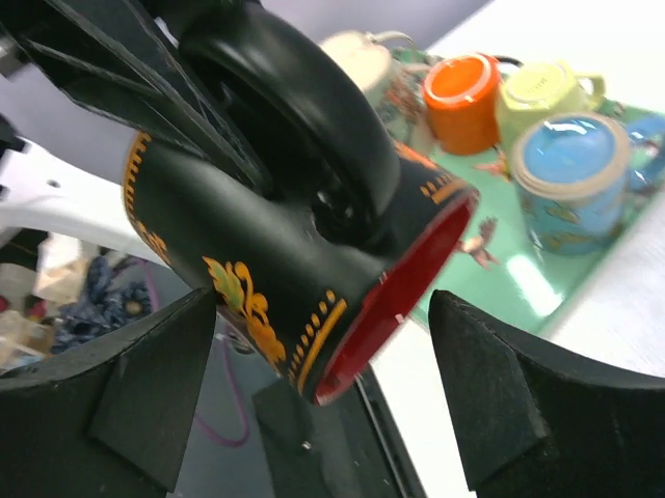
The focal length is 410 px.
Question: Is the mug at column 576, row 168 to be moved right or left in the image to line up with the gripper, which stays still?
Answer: Left

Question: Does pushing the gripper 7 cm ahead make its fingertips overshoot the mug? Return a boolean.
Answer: False

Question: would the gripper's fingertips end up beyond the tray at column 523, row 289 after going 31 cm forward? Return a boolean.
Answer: True

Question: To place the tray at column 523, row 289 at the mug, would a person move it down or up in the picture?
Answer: Up

